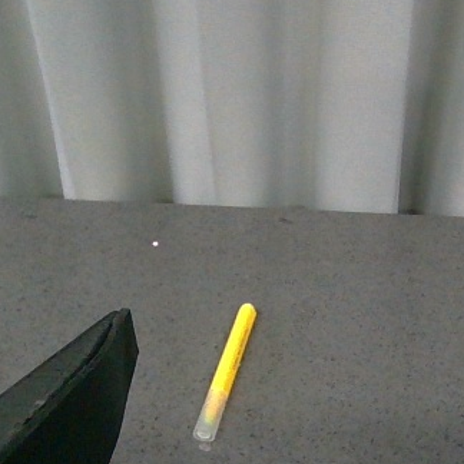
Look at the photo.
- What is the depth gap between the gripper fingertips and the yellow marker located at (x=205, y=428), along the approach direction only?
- Still 7.6 inches.
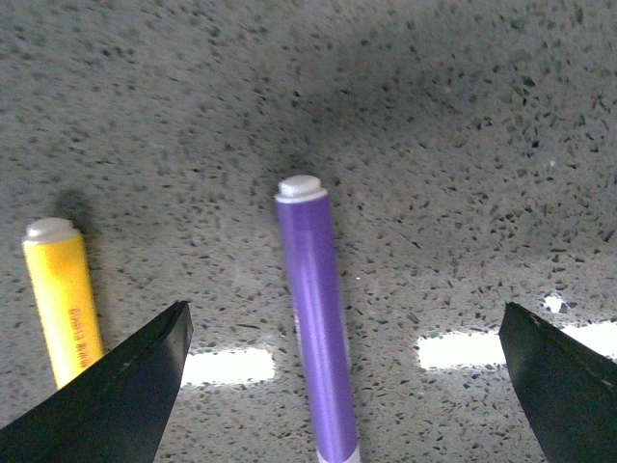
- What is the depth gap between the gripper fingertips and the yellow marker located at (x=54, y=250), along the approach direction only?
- Still 1.1 inches.
